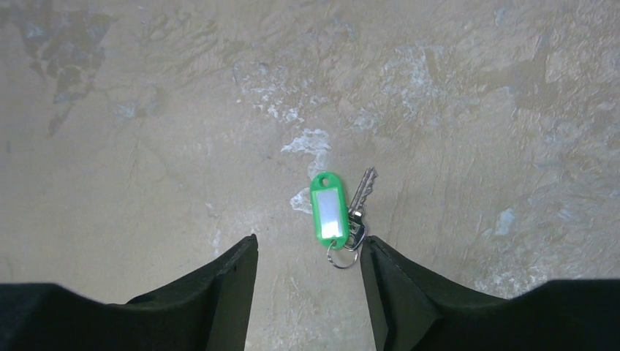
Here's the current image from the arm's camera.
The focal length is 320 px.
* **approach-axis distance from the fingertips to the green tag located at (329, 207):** 53 mm
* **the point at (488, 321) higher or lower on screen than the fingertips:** Lower
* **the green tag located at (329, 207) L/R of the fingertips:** Right
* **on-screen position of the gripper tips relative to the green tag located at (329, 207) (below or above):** Below
